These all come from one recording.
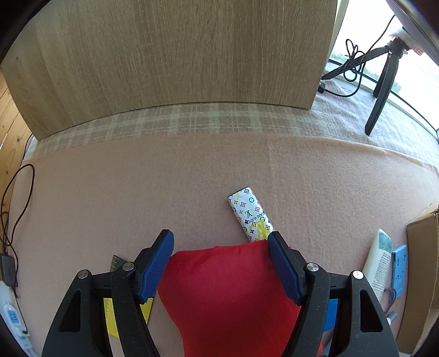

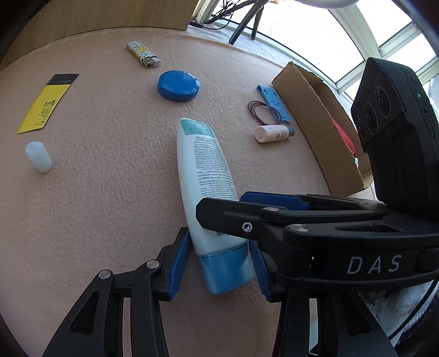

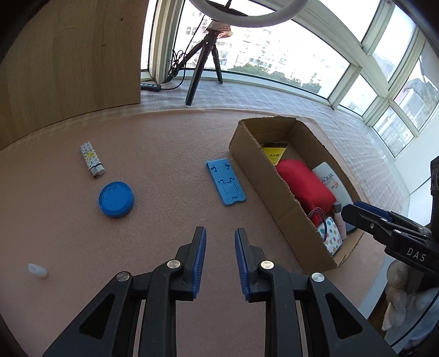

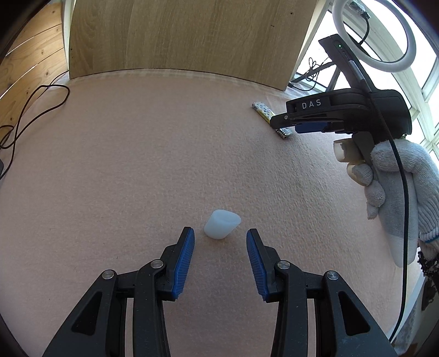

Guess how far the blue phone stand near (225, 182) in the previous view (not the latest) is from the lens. 252 millimetres
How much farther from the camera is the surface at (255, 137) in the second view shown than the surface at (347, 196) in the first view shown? 54 millimetres
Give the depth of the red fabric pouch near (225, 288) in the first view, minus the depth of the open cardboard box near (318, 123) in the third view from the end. -134 millimetres
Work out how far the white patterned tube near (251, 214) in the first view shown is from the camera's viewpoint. 134 millimetres
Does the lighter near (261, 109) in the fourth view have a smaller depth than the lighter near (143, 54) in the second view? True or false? false
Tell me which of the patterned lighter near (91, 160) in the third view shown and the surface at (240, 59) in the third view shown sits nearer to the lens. the patterned lighter near (91, 160) in the third view shown
